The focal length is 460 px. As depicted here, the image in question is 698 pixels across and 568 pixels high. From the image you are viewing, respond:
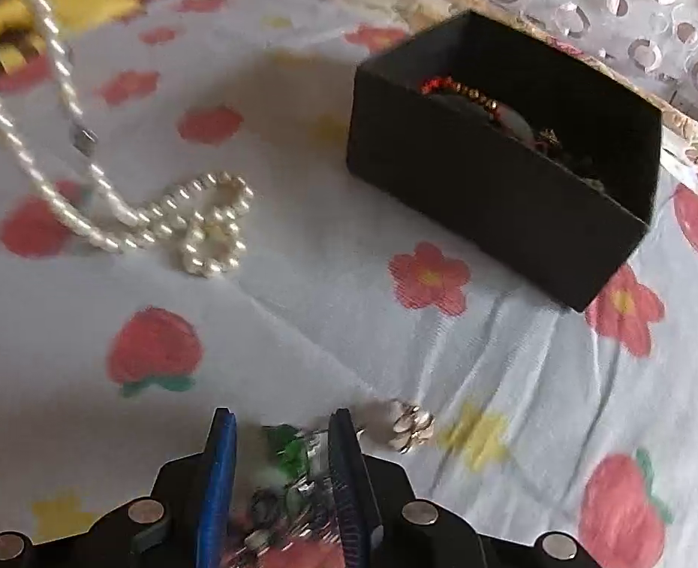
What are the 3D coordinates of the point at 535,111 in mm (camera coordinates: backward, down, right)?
(-247, -102, 113)

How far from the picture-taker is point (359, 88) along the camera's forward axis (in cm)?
17.7

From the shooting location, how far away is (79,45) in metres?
0.294

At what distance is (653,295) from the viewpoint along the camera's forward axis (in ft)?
0.653

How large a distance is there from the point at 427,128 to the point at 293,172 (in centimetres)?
7.1

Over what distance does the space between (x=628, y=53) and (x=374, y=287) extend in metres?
1.992

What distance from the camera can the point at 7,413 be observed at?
0.129m

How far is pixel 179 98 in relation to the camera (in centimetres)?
24.6

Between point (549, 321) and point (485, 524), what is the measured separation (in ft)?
0.288

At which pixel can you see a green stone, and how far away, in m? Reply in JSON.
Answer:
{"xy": [291, 454], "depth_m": 0.132}

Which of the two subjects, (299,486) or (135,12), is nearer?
(299,486)

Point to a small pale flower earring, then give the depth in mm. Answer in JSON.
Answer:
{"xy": [405, 427], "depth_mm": 148}

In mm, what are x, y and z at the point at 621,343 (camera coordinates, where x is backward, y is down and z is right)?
(-179, 24, 123)

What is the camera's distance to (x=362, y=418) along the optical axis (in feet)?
0.487

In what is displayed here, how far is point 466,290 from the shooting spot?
185mm

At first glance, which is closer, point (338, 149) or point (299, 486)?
point (299, 486)

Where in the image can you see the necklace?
[105,179]

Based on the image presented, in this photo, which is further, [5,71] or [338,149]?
[5,71]

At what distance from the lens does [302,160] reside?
22.0 cm

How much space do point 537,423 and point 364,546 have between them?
0.107 m
